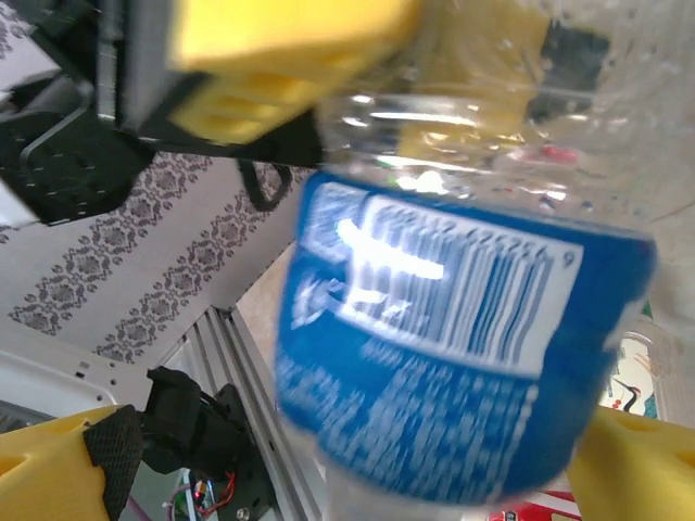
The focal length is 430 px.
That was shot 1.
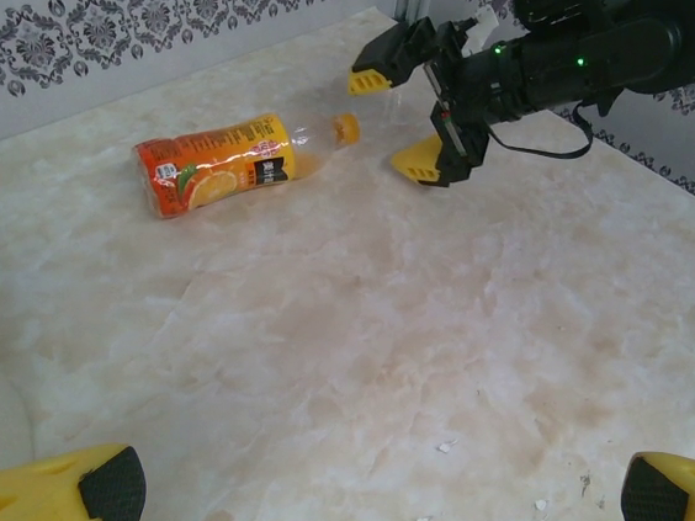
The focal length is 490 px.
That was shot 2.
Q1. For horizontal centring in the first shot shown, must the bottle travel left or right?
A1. left

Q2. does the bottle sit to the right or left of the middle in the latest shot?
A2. left

